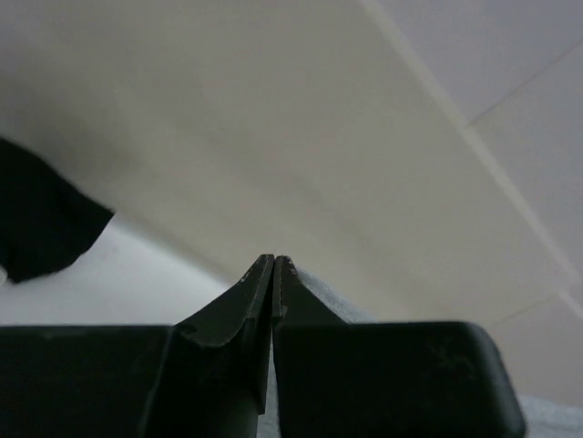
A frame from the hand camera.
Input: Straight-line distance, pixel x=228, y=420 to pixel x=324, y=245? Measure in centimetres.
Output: They're about 66.8 cm apart.
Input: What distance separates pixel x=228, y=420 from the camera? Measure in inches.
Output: It's roughly 2.4 in from the lens.
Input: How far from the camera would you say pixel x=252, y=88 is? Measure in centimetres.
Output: Its depth is about 52.4 cm.
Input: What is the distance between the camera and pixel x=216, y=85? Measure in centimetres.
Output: It's 52.0 cm away.
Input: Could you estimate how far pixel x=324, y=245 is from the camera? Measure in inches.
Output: 28.4 in, roughly.
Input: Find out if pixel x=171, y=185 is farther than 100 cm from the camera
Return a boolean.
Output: false
